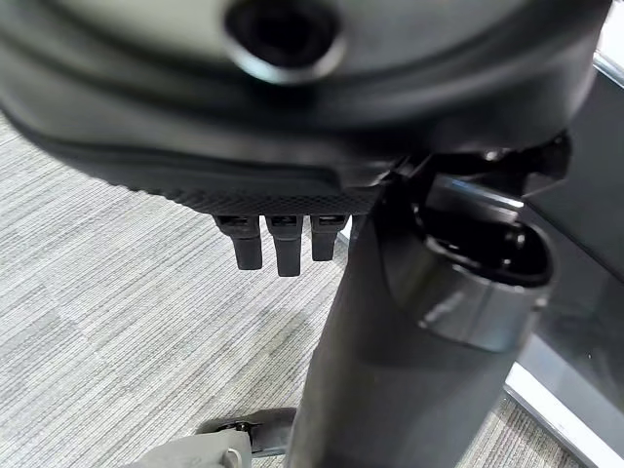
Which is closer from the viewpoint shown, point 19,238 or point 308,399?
point 308,399

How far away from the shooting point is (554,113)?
5.6 centimetres

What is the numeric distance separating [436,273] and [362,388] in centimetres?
4.0

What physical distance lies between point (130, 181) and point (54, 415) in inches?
27.06

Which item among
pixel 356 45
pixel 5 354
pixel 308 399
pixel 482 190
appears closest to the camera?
pixel 356 45

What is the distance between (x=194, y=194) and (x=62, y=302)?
2.289 ft

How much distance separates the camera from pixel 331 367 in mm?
90

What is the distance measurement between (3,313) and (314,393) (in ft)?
2.50

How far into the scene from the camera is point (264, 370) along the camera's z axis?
564mm

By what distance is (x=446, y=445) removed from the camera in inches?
3.04

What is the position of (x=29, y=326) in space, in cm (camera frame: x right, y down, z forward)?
(-55.3, 15.0, 54.5)

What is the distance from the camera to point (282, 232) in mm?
126

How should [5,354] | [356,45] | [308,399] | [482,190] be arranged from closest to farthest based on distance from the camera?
1. [356,45]
2. [482,190]
3. [308,399]
4. [5,354]

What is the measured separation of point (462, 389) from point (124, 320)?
665mm

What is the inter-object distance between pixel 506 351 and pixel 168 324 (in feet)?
2.07

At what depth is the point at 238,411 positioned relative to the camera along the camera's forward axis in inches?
21.00

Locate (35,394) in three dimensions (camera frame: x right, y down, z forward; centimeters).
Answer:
(-51.4, 26.3, 51.4)

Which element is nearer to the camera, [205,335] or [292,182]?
[292,182]

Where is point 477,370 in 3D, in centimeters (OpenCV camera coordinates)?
(3.4, 2.8, 6.7)

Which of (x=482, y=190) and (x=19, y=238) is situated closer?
(x=482, y=190)

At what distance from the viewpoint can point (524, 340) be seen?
66 mm

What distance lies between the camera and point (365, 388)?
8.0cm

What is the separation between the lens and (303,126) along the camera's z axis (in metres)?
0.05
